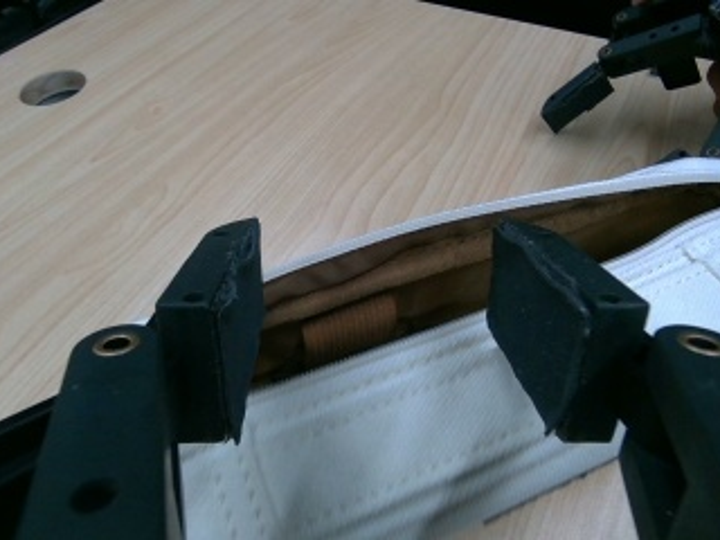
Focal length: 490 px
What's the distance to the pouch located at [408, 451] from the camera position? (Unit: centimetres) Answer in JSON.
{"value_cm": 9.6}
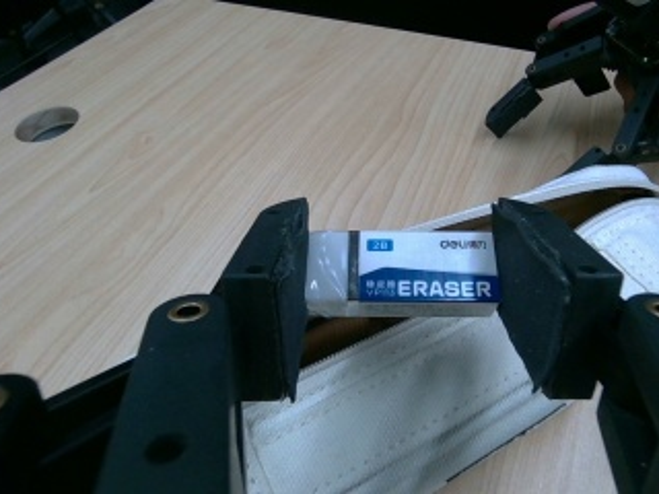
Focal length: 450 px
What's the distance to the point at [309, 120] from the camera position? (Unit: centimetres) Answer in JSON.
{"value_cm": 36.0}
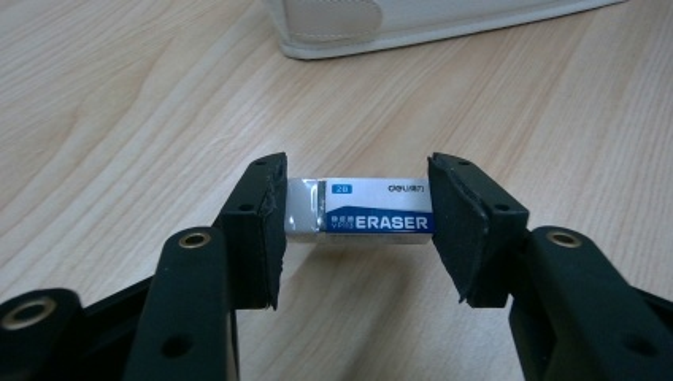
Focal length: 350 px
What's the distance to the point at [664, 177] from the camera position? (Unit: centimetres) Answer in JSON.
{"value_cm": 13.6}
